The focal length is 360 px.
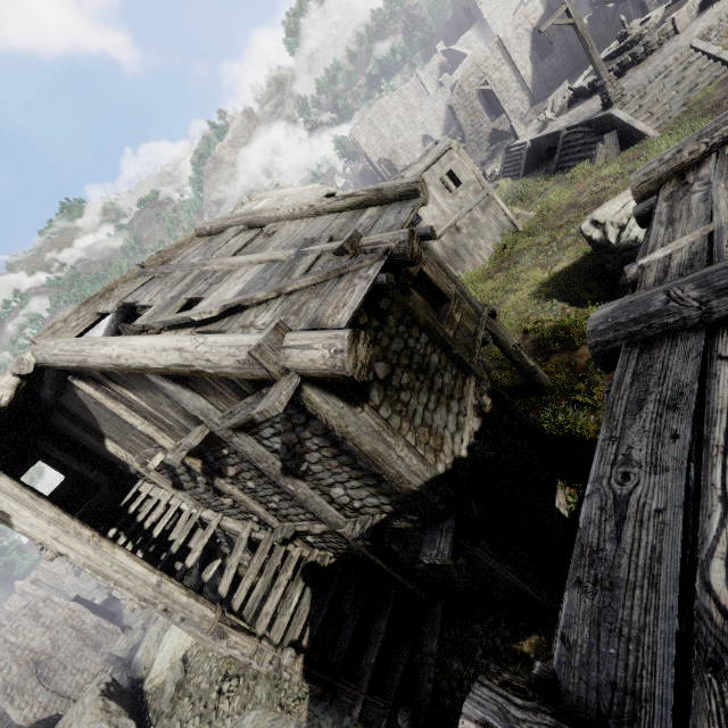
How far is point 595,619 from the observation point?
1.42m

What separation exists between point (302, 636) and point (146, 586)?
495cm

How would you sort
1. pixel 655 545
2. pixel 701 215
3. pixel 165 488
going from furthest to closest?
pixel 165 488 → pixel 701 215 → pixel 655 545

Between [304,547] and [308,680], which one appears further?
[304,547]

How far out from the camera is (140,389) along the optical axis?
21.0 ft

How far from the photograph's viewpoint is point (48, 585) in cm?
4366

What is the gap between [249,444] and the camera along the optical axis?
5969 millimetres

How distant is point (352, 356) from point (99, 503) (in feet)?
33.8

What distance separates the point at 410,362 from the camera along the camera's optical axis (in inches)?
228

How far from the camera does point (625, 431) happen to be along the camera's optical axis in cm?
189

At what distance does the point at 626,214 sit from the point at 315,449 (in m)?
10.0

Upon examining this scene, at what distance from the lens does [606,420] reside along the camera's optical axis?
2012 millimetres

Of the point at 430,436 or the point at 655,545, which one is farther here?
the point at 430,436

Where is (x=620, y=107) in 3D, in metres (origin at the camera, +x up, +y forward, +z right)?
(11.45, 16.25, 11.45)

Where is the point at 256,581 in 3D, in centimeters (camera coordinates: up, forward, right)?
(-771, 1288, -380)

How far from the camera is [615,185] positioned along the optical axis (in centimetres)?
1448

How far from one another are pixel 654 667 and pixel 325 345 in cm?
320

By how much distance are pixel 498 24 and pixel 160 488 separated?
246 feet

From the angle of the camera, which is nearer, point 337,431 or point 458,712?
point 337,431

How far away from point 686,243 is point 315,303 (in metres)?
3.75

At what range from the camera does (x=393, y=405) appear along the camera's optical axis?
5.12 metres

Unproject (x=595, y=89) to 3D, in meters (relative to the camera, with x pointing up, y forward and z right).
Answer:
(15.45, 20.47, 13.02)

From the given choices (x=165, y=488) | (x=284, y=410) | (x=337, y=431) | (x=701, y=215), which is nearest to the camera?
(x=701, y=215)
